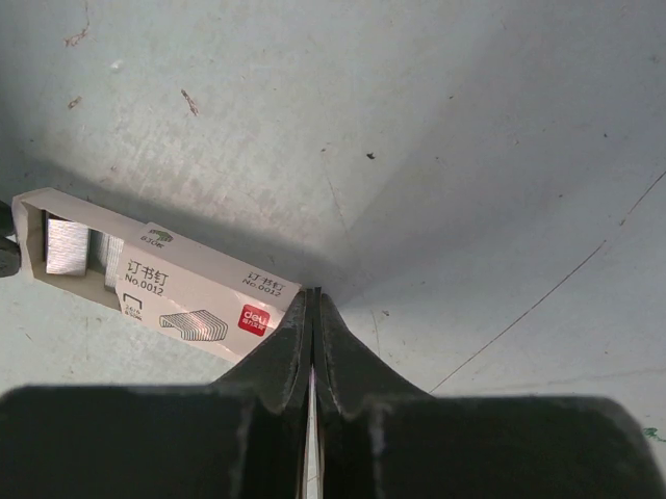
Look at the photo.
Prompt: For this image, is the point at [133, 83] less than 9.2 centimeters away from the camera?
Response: no

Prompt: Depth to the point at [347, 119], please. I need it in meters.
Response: Close to 0.122 meters.

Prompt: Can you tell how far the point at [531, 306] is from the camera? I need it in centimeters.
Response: Its depth is about 14.0 centimeters.

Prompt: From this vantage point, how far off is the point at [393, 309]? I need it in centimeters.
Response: Around 14.9 centimeters.

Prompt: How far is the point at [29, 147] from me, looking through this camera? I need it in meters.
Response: That's 0.140 meters.

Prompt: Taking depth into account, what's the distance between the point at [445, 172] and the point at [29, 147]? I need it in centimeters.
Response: About 13.1 centimeters, straight-line.

